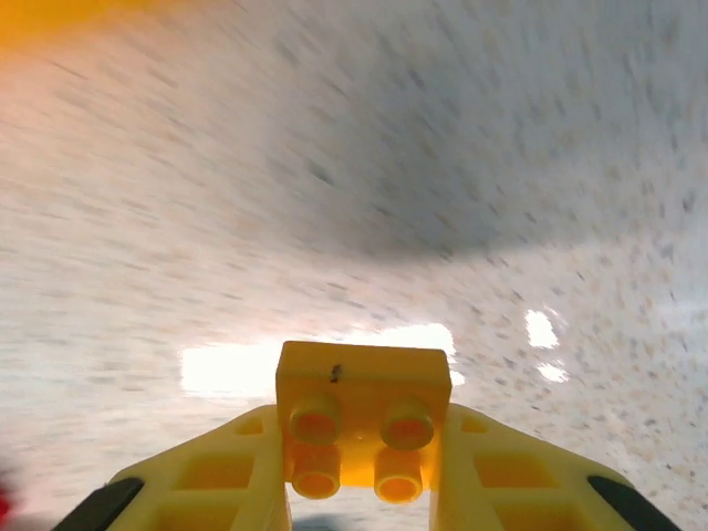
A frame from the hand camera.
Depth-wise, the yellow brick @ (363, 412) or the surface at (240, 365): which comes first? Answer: the yellow brick @ (363, 412)
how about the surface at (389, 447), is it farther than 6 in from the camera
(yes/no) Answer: no
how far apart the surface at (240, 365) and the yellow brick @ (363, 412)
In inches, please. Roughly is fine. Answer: about 3 in
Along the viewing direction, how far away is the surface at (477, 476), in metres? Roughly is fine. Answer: about 0.06 m
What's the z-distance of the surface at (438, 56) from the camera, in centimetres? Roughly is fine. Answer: about 11 cm
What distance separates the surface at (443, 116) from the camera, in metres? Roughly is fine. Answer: about 0.11 m
